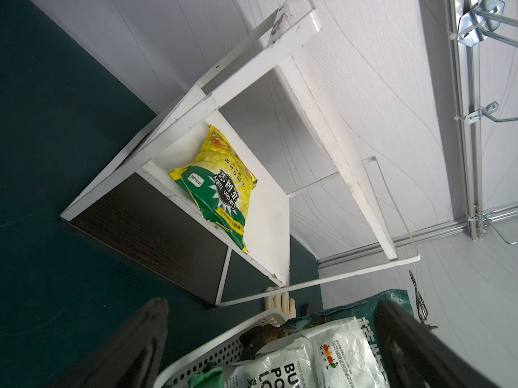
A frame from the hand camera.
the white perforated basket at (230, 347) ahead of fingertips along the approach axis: 18.5cm.
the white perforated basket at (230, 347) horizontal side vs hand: Left.
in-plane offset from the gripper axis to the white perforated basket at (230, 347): 7.8cm left, 35.8cm down.
